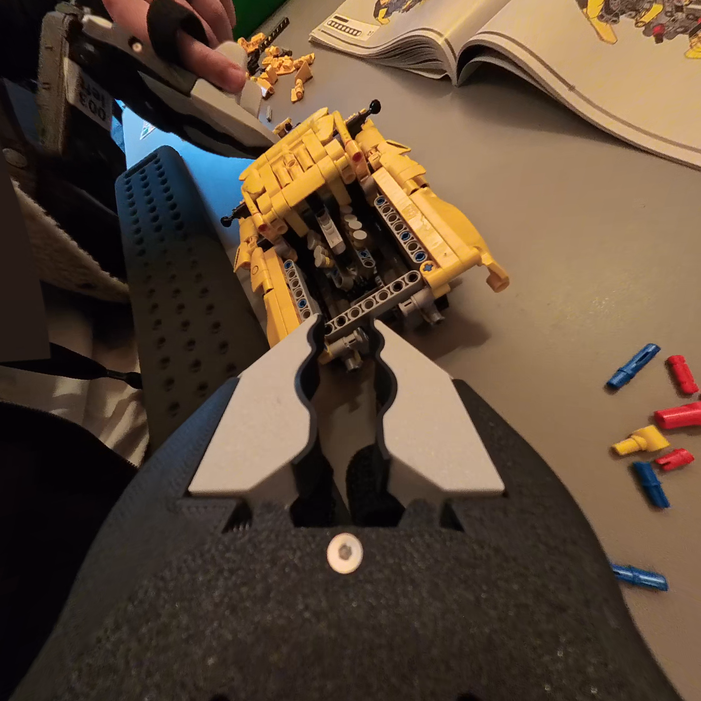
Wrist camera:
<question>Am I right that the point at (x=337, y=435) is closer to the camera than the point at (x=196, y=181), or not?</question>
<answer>Yes.</answer>
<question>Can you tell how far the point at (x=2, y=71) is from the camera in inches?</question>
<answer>9.2 in.</answer>
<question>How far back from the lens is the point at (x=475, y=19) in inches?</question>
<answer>8.5 in.</answer>
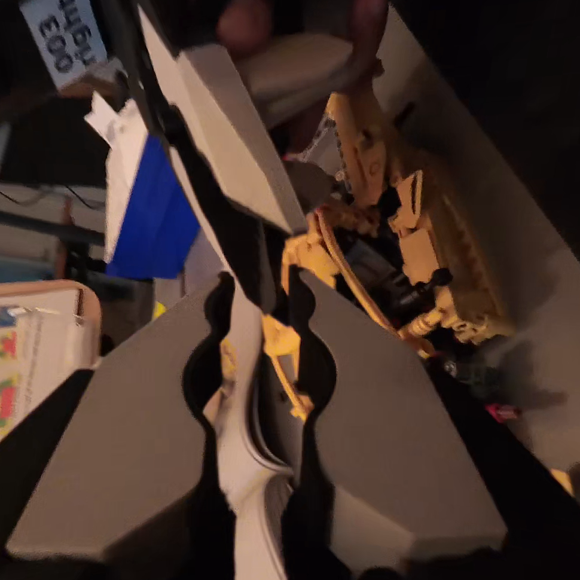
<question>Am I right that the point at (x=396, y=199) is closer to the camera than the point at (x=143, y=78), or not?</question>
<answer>No.</answer>
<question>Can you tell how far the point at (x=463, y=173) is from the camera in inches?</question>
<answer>9.6 in.</answer>
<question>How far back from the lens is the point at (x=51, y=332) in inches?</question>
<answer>21.2 in.</answer>
